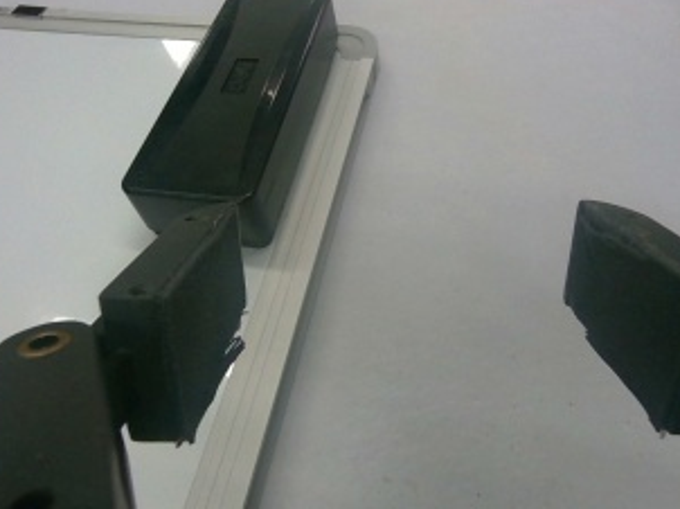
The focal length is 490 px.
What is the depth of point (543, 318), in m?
0.172
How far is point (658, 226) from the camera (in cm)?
8.8
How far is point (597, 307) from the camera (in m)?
0.092
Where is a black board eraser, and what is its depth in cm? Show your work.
Pixel: (221, 152)
Edge pixels: (177, 88), (306, 134)
Size in the image = sqrt((306 - 177)**2 + (134 - 88)**2) = 137 px
True size ~ 5.3 cm
Distance from the camera = focal length * true size / size in the image = 490 * 5.3 / 137 = 19.0 cm
